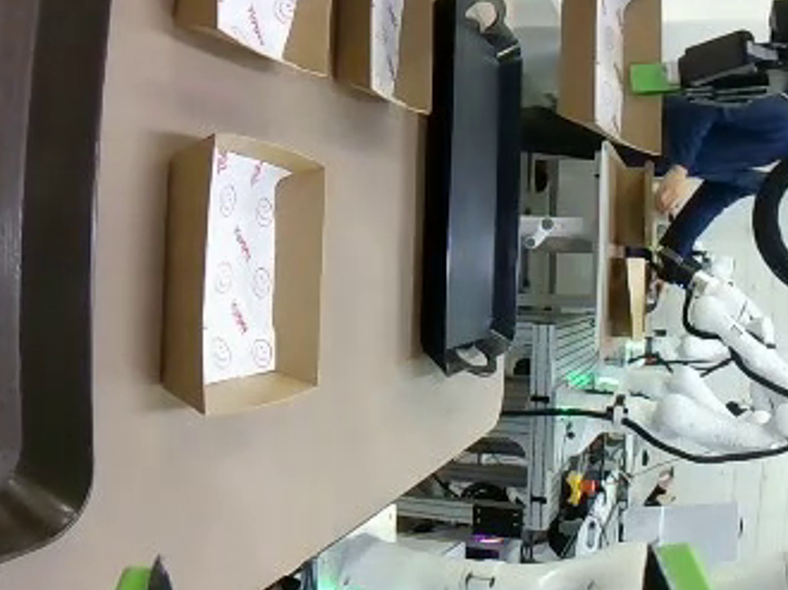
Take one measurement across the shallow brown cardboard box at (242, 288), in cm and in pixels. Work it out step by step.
Physical size ≈ 15.9 cm
Edges: (238, 410), (249, 138)
Apparent size = √((249 − 238)² + (410 − 138)²) = 272 px
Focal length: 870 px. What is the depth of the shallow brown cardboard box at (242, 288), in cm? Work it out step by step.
Distance from the camera = focal length × physical size ÷ apparent size = 870 × 15.9 ÷ 272 = 50.9 cm
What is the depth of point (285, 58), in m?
0.515
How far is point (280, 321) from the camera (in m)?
0.540
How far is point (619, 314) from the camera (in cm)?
252.7
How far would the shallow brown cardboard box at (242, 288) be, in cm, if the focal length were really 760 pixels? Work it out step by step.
Distance from the camera = focal length × physical size ÷ apparent size = 760 × 15.9 ÷ 272 = 44.4 cm
